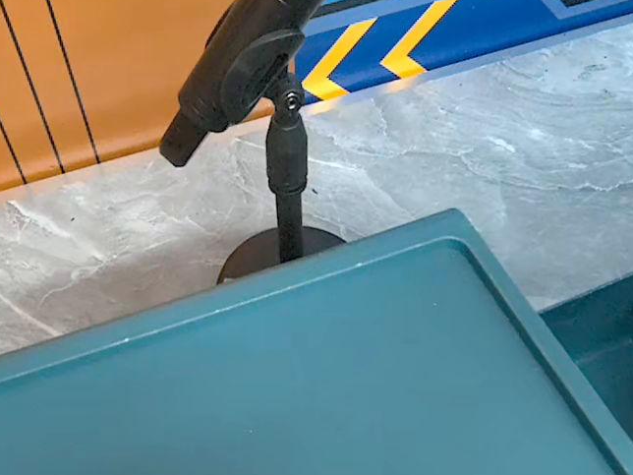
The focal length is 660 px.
* **farther from viewpoint the surface at (142, 293) vs the surface at (374, 86):** The surface at (374, 86)
* **Euclidean the surface at (142, 293)–the surface at (374, 86):** 13 in
* **the surface at (255, 25) range from camera:** 12 in
* **the surface at (244, 94) depth value:** 13 in
